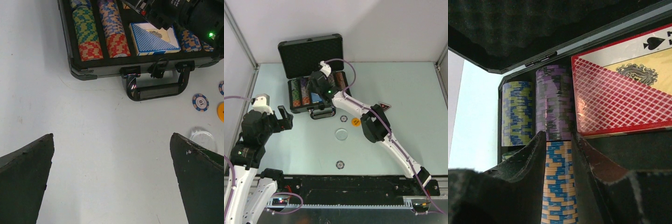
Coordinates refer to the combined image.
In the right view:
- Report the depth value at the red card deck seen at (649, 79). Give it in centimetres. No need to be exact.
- Depth: 13 centimetres.
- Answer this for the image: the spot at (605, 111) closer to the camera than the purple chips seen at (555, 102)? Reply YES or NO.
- YES
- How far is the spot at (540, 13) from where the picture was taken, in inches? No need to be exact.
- Depth: 7 inches.
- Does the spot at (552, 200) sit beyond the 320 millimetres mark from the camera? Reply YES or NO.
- NO
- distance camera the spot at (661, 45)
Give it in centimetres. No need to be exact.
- About 13 centimetres.
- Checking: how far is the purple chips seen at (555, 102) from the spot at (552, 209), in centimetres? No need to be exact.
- Straight line: 9 centimetres.
